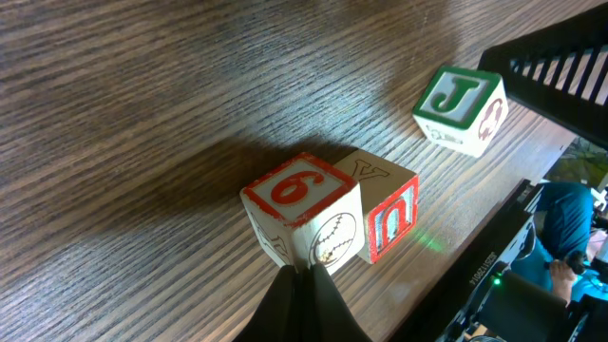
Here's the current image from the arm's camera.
I'm trying to figure out if point x=462, y=177 or point x=27, y=287 is closer to the camera. Which? Reply in plain English. Checking point x=462, y=177 against point x=27, y=287, the one with less depth is point x=27, y=287.
I need to know which of point x=145, y=37 and point x=289, y=197 is farther from the camera. Reply in plain English. As for point x=145, y=37 and point x=289, y=197, the farther away is point x=289, y=197.
Distance of point x=24, y=101 from the lens (millimetres)? Reply in plain English. The camera depth at point x=24, y=101 is 62 millimeters.
